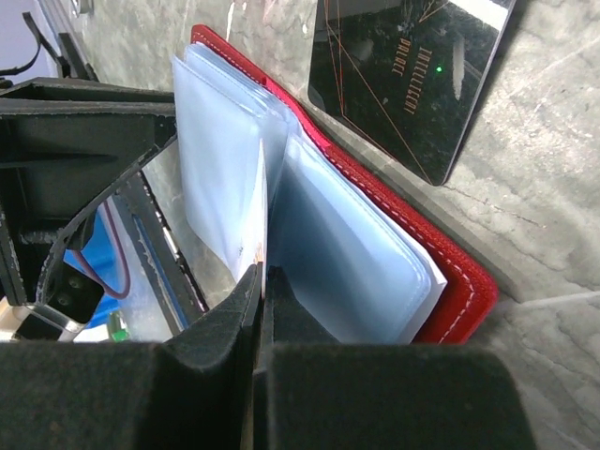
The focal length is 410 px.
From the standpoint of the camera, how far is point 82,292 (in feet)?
0.90

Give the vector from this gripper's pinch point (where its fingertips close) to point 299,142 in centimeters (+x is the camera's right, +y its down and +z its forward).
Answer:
(1.2, -4.3, -2.5)

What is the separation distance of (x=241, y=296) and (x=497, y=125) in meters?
0.07

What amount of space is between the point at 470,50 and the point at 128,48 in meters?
0.26

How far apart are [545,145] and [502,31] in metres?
0.02

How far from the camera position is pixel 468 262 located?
93mm

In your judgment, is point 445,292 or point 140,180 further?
point 140,180

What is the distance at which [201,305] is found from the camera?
11.46 inches

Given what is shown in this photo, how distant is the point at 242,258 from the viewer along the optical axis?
17.8 centimetres

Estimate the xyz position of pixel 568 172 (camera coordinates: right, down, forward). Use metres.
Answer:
(0.048, -0.009, 0.074)

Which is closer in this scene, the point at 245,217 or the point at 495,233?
the point at 495,233

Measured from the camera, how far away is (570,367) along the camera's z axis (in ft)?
0.27

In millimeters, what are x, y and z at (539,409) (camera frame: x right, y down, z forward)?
(53, 41, 91)

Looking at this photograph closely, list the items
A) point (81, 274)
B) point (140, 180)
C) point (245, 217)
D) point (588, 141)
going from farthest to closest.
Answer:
point (140, 180)
point (81, 274)
point (245, 217)
point (588, 141)

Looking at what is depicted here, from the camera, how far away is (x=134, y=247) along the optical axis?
427mm

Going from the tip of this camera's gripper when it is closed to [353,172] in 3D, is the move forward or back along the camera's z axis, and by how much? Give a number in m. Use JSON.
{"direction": "back", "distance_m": 0.036}

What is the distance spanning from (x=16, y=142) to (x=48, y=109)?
0.02 m

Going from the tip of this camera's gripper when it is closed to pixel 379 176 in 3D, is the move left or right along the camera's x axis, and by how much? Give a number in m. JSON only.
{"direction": "right", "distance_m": 0.034}

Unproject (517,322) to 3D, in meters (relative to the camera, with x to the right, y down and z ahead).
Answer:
(0.047, 0.021, 0.090)

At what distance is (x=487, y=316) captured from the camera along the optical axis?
0.10 meters

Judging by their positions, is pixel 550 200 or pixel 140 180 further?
pixel 140 180

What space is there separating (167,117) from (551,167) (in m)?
0.15

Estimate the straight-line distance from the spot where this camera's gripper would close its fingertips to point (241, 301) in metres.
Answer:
0.04

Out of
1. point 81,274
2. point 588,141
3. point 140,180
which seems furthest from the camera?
point 140,180

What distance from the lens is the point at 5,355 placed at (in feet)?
0.10

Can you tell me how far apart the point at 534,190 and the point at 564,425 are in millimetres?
51

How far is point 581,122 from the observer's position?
7.0cm
